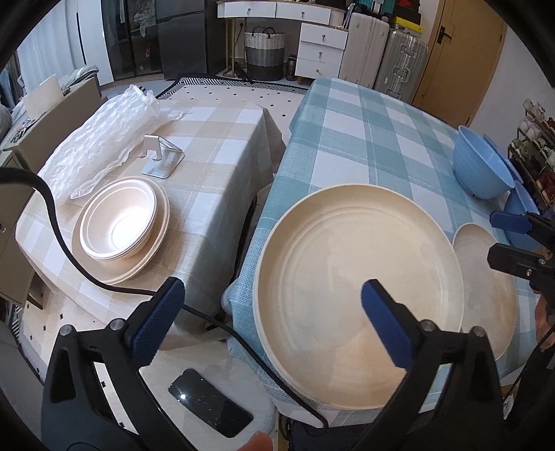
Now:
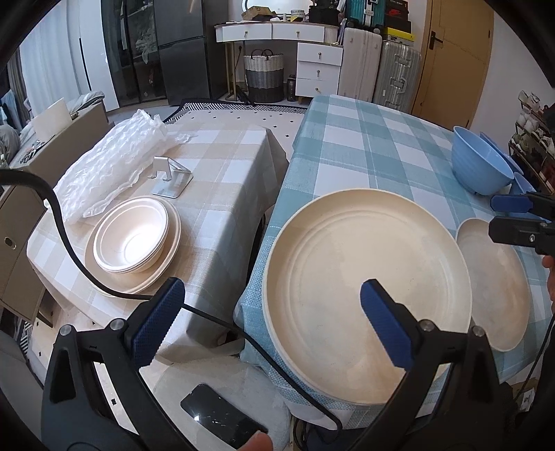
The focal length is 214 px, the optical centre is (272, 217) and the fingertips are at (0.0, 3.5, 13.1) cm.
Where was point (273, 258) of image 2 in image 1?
[266, 252]
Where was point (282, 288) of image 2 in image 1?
[275, 285]
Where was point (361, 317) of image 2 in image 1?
[355, 318]
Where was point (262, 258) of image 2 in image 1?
[255, 253]
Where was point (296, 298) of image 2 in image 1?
[288, 296]
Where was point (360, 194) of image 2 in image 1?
[361, 190]
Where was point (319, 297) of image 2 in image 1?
[313, 296]
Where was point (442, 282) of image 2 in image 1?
[437, 286]
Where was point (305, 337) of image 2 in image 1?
[295, 339]
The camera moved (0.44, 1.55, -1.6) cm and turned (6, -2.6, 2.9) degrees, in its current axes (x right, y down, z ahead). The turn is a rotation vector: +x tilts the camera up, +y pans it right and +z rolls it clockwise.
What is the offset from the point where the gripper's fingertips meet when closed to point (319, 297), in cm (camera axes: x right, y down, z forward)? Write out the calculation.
Match in image 1: (313, 296)
Lens distortion: small
Without the rotation = (313, 296) rotated by (-6, 2.6, -2.9) degrees = (330, 321)
Disparity in y = 321 - 297 = 24 px
Pixels from centre = 321 - 217 = 104 px
Depth = (focal length * move down - pixels from centre * move ahead) / disparity = (214 * 1.55 - 104 * (-1.6)) / 24 = (331.7 - (-166.4)) / 24 = 498.1 / 24 = 20.8 cm
Right of the camera: about 5.0 cm
Down from the camera: about 8.4 cm
Offset = (right, down, depth) - fingertips = (5.0, 8.4, 20.8) - (0.0, 3.5, 13.1) = (5.0, 4.9, 7.7) cm
Between the fingers? no
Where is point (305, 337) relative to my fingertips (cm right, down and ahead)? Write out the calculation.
Match in image 1: (295, 339)
Lens distortion: large, but it mostly cancels out here
Without the rotation = (295, 339) rotated by (-6, 2.6, -2.9) degrees = (314, 370)
Disparity in y = 370 - 337 = 33 px
Pixels from centre = 370 - 217 = 153 px
Depth = (focal length * move down - pixels from centre * move ahead) / disparity = (214 * 1.55 - 153 * (-1.6)) / 33 = (331.7 - (-244.8)) / 33 = 576.5 / 33 = 17.5 cm
Right of the camera: about 3.1 cm
Down from the camera: about 11.2 cm
Offset = (right, down, depth) - fingertips = (3.1, 11.2, 17.5) - (0.0, 3.5, 13.1) = (3.1, 7.7, 4.4) cm
Between the fingers? no
